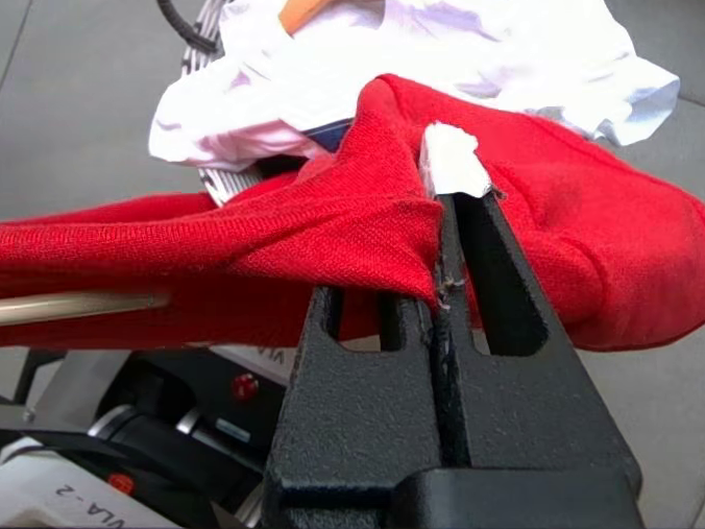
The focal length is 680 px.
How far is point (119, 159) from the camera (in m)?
1.09
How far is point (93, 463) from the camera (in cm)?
54.7
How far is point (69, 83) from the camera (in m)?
1.13
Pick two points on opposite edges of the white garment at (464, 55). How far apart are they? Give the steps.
Actual span ≈ 40.7 cm
Endpoints: (190, 74), (631, 45)
Apparent span = √((631 − 190)² + (74 − 45)²) = 442 px
